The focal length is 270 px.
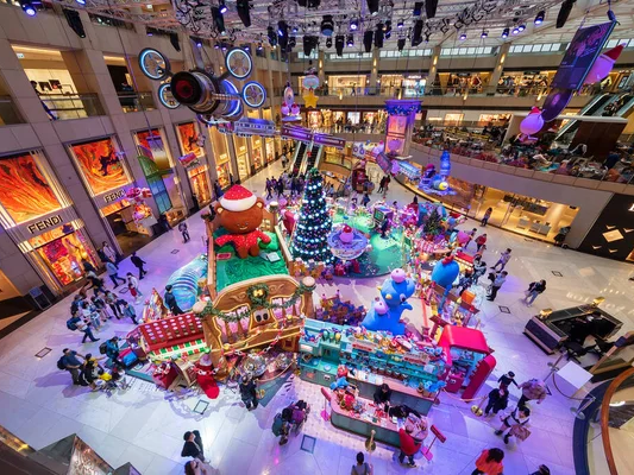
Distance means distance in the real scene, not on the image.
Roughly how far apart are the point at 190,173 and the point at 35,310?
891 cm

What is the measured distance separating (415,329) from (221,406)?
215 inches

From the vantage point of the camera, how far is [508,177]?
1335 centimetres

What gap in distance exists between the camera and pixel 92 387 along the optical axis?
622 cm

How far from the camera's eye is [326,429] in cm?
573

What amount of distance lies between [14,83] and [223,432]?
1114 cm

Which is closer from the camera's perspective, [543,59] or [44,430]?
[44,430]

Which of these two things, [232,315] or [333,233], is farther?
[333,233]

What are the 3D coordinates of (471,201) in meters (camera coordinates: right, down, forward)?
(9.13, -2.15, 16.26)

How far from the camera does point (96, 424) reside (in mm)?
5585

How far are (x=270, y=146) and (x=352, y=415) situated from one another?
2383 cm

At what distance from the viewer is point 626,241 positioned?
1155cm

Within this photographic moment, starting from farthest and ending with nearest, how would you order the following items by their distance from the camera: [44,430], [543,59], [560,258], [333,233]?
[543,59], [560,258], [333,233], [44,430]

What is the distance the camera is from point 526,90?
19745 millimetres

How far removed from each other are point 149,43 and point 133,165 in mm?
5476

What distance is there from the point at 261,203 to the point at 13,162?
7435mm

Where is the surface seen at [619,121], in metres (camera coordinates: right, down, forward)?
(13.09, -5.04, 12.11)

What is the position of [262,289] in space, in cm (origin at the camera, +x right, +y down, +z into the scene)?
(-121, 113, 586)

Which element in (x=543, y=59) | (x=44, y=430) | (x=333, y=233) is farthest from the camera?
(x=543, y=59)

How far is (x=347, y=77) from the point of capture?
27.8m

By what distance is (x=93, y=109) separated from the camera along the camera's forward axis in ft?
32.2

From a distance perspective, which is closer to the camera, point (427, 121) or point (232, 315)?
point (232, 315)

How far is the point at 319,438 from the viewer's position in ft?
18.2
